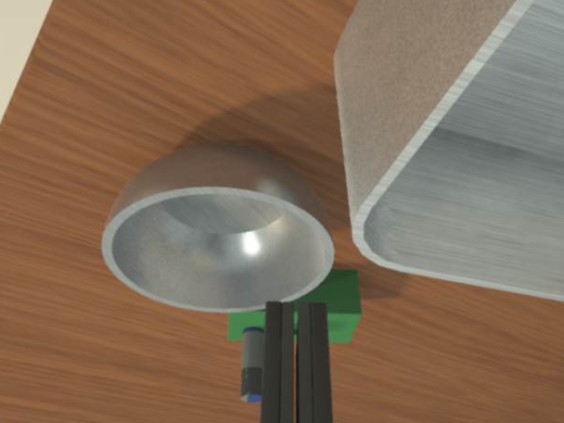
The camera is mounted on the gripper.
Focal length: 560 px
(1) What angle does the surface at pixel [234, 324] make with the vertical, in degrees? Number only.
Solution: 89
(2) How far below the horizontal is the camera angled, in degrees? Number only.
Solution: 37
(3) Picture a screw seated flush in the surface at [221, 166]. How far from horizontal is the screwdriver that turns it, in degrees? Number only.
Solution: 8
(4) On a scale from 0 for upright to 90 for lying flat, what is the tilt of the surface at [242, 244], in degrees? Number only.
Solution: 40
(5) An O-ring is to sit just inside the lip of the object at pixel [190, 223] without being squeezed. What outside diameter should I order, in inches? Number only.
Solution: 3
